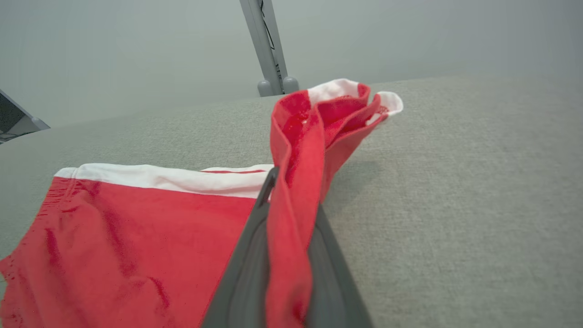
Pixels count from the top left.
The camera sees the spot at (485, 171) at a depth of 16.6 centimetres.
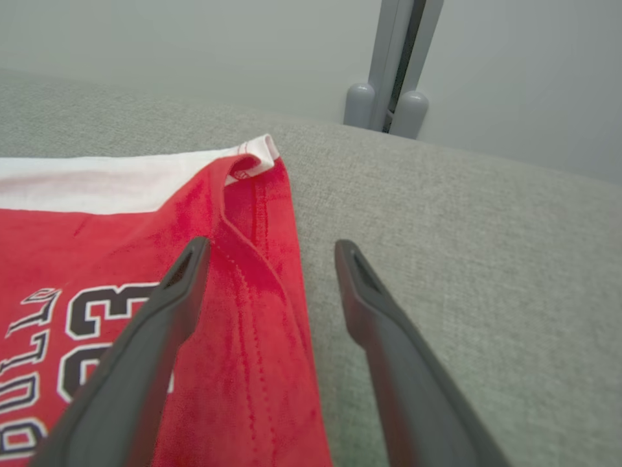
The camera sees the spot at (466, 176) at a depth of 17.6 centimetres.
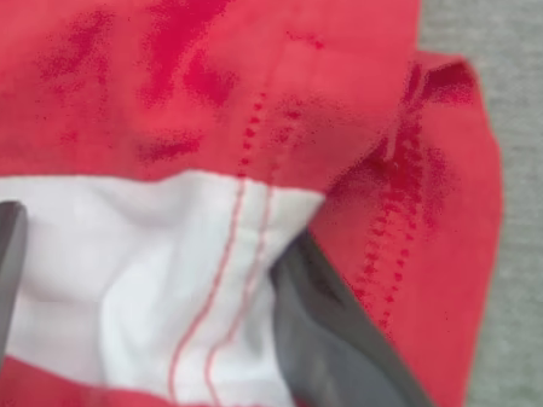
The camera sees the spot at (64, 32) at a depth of 10.0 centimetres.
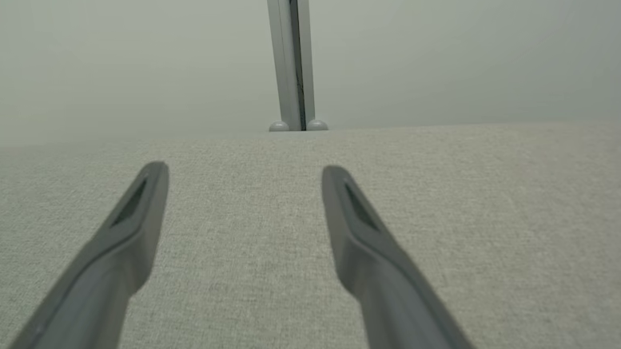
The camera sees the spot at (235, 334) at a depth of 21.2 centimetres.
